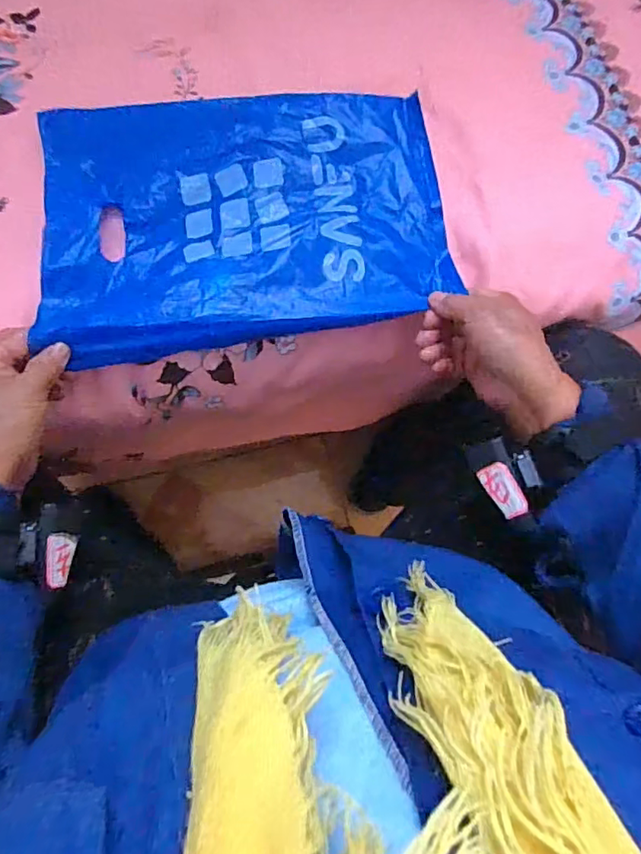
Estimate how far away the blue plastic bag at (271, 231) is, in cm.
47.1
